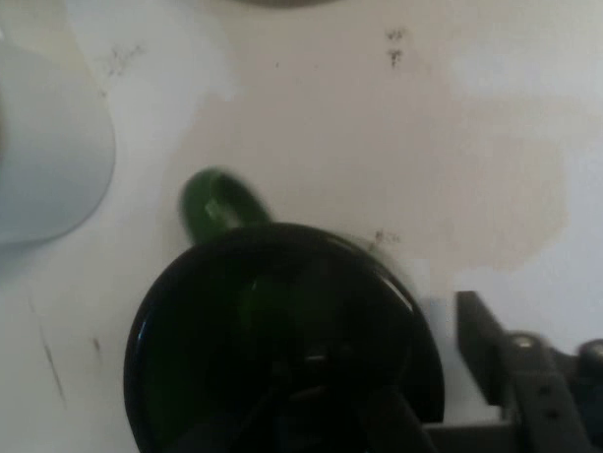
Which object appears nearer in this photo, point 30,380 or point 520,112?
point 520,112

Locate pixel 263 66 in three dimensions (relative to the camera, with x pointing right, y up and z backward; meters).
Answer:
(-0.016, 0.066, -0.246)

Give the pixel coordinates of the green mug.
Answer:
(273,326)

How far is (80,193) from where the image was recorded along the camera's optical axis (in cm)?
24.3

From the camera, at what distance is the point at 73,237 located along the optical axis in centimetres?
26.9

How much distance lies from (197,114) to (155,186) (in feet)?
0.119

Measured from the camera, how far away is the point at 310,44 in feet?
0.793

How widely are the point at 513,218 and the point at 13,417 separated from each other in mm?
240

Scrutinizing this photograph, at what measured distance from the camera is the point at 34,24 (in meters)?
0.267

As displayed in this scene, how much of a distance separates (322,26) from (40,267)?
0.164 m

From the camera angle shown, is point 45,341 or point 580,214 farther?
point 45,341

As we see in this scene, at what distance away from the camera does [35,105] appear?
0.671 ft

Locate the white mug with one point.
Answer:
(39, 158)

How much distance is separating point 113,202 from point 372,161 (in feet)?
0.378

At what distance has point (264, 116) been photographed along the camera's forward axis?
9.74 inches

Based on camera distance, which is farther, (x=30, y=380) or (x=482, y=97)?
(x=30, y=380)

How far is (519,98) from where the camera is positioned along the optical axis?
22.7 cm

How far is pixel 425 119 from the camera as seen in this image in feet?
0.768

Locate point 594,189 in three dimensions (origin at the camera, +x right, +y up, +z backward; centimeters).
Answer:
(10.9, 1.4, -22.3)
